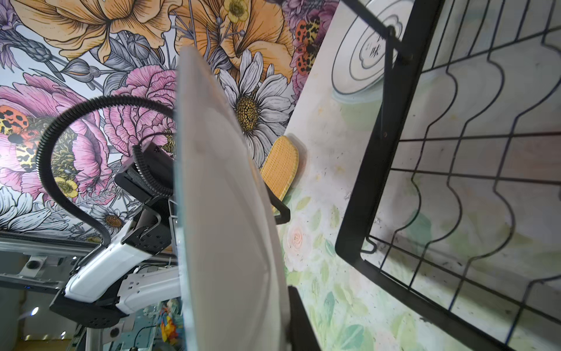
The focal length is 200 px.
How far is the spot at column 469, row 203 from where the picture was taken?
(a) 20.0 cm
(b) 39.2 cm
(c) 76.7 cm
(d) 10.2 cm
a
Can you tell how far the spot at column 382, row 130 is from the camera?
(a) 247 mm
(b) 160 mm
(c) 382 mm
a
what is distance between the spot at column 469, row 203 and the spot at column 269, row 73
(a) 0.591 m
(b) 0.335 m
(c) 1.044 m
a
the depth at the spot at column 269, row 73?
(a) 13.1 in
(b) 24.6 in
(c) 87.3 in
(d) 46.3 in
b
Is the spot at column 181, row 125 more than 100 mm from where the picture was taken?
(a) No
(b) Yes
a
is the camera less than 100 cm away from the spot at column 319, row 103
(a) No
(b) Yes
b
